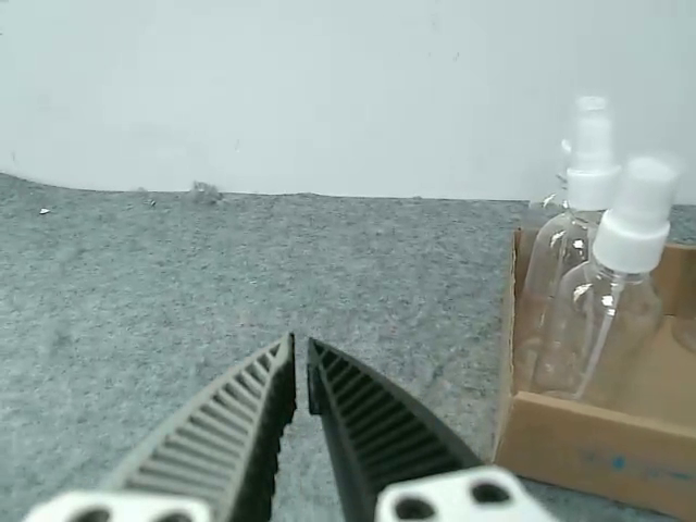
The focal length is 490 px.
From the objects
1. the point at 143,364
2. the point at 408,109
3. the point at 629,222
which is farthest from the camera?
the point at 408,109

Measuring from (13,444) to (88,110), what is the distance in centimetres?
28.7

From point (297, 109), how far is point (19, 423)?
0.294m

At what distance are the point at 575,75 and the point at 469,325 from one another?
236mm

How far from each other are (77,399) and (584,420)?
25.1cm

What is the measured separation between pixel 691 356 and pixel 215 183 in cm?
37.7

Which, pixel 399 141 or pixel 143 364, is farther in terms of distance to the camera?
pixel 399 141

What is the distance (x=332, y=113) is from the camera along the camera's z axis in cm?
41.1

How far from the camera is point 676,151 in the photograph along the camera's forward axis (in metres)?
0.417

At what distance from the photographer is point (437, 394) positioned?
257 millimetres

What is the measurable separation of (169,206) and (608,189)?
346 mm

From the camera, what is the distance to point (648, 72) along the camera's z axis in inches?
15.28

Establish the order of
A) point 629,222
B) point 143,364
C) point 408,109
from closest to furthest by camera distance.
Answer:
1. point 629,222
2. point 143,364
3. point 408,109

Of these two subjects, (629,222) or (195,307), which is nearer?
(629,222)

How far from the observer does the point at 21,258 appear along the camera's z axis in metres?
0.369

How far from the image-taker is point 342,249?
0.366m

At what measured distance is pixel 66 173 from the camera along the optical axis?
458mm

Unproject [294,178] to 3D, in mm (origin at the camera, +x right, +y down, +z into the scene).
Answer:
(-47, -77, 443)

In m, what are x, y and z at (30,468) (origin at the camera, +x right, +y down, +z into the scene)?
(-0.152, 0.099, 0.237)

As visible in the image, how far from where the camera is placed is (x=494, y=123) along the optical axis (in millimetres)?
409

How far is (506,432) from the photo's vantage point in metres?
0.214

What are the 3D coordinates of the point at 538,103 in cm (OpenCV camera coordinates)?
(15.8, -13.1, 40.3)

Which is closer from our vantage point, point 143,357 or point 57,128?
point 143,357
